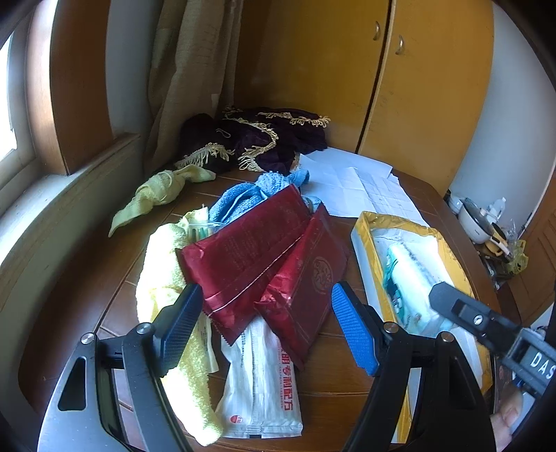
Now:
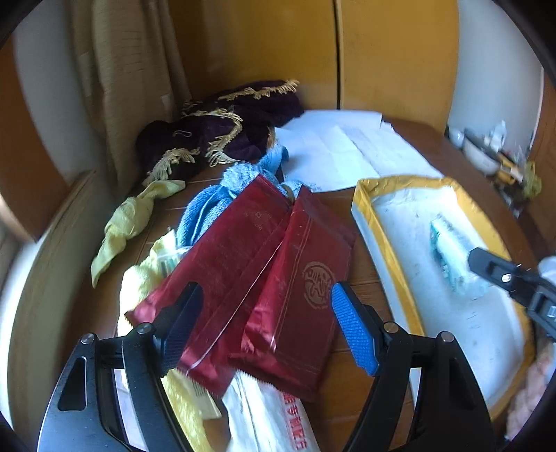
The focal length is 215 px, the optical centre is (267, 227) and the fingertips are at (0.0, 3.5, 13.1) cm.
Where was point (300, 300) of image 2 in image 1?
[308, 280]
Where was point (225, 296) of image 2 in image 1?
[256, 260]
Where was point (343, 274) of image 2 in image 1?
[338, 276]
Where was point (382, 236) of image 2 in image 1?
[375, 257]
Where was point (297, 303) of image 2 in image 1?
[306, 282]
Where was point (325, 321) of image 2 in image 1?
[321, 304]
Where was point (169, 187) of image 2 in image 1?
[202, 174]
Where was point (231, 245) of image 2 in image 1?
[267, 226]
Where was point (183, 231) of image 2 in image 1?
[218, 210]
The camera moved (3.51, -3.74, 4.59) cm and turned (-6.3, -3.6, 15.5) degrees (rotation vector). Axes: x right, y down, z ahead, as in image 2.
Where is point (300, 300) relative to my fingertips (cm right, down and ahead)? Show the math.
Same point in image 1: (308, 280)
Lens distortion: small
With the camera's turn undone = (308, 280) rotated by (6.3, 3.6, -15.5) degrees = (331, 242)
Disparity in y = 242 - 300 = -58 px
Pixels from centre = 242 - 227 = 15 px
Depth = (focal length * move down - pixels from centre * move ahead) / disparity = (215 * (-3.74) - 15 * 4.59) / (-58) = (-804.1 - 68.85) / (-58) = -872.95 / (-58) = 15.1 cm
Right of the camera: about 2.4 cm
Down from the camera: about 5.3 cm
Offset = (right, down, depth) - fingertips = (2.4, 5.3, 15.1) - (0.0, 3.5, 13.1) = (2.4, 1.8, 2.0) cm
Is that point where the fingertips would close? no
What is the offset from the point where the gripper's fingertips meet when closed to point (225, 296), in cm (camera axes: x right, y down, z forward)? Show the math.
Same point in image 1: (256, 260)
Lens distortion: small
With the camera's turn undone = (256, 260) rotated by (6.3, 3.6, -15.5) degrees = (275, 236)
Disparity in y = 236 - 296 = -60 px
Pixels from centre = 236 - 227 = 9 px
Depth = (focal length * move down - pixels from centre * move ahead) / disparity = (215 * (-3.74) - 9 * 4.59) / (-60) = (-804.1 - 41.31) / (-60) = -845.41 / (-60) = 14.1 cm
Right of the camera: about -3.0 cm
Down from the camera: about 4.7 cm
Offset = (right, down, depth) - fingertips = (-3.0, 4.7, 14.1) - (0.0, 3.5, 13.1) = (-3.0, 1.2, 1.0) cm
Is that point where the fingertips would close? maybe
